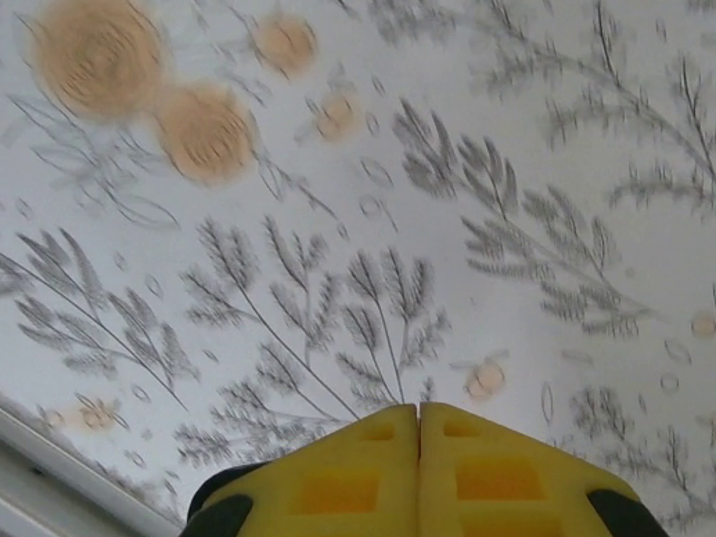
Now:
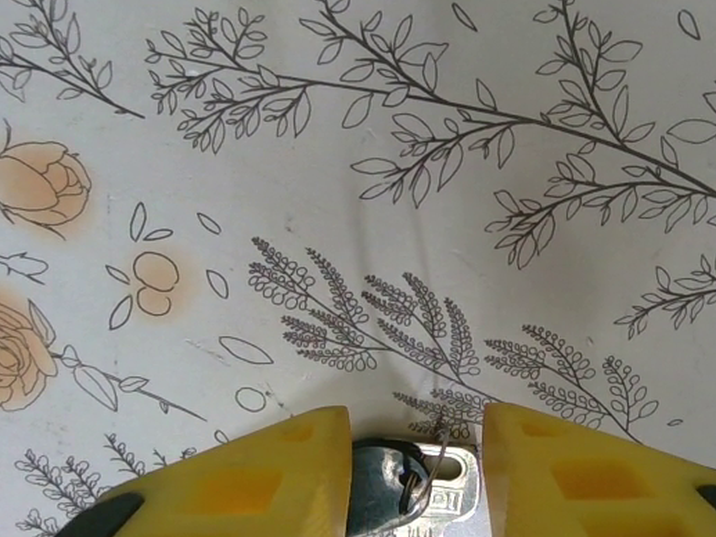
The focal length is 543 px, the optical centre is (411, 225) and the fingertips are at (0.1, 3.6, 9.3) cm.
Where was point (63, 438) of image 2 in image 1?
[236, 214]
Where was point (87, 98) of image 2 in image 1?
out of view
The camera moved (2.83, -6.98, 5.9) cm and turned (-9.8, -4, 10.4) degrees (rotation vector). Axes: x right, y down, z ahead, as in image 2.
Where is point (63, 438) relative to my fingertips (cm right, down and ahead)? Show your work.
Match in image 1: (236, 214)
Lens distortion: small
With the camera's turn undone = (236, 214) rotated by (9.8, 4, -10.4) degrees = (267, 150)
Disparity in y = 150 - 438 = -288 px
Pixels from centre = 150 - 225 = -75 px
Depth = (focal length * move down - pixels from centre * move ahead) / disparity = (543 * (-6.98) - (-75) * 5.9) / (-288) = (-3790.14 - (-442.5)) / (-288) = -3347.64 / (-288) = 11.6 cm
Right of the camera ≈ -7.6 cm
Down from the camera ≈ 4.6 cm
Offset = (right, down, depth) - fingertips = (-7.6, 4.6, 11.6) - (0.1, 3.6, 9.3) = (-7.7, 1.0, 2.3) cm
Would closing now pinch that exact spot? no
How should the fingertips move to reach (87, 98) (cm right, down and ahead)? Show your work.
Match in image 1: out of view, so can't triangulate
Estimated depth ≈ 9.4 cm
Right of the camera = (x - centre x) * depth / focal length = (87 - 411) * 9.4 / 543 = -5.6 cm
Down from the camera = (y - centre y) * depth / focal length = (98 - 225) * 9.4 / 543 = -2.2 cm
Offset = (right, down, depth) - fingertips = (-5.6, -2.2, 9.4) - (0.1, 3.6, 9.3) = (-5.7, -5.8, 0.1) cm
Would closing now pinch that exact spot? no
